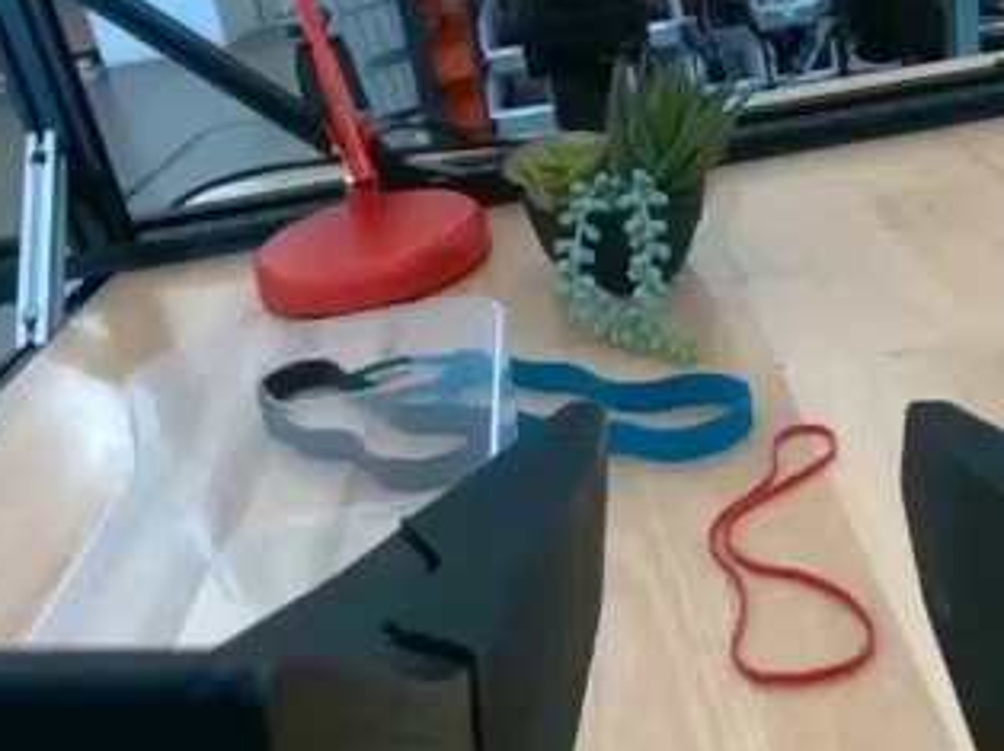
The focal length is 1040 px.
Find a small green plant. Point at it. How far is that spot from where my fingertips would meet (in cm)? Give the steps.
Where the fingertips would meet: pixel (750, 444), depth ≈ 10.9 cm
Small green plant: pixel (615, 317), depth ≈ 51.6 cm
Forward = object depth − fingertip depth = 51.6 − 10.9 = 40.7 cm
Right of the fingertips ≈ -2.8 cm
Down from the fingertips ≈ 0.6 cm
Total distance = √(forward² + right² + down²) = √(40.7² + (-2.8)² + 0.6²) = 40.8 cm
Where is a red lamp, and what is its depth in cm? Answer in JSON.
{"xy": [378, 247], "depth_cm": 61.1}
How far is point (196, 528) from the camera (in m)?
0.42
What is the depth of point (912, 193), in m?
0.65
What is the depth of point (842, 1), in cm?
245.4
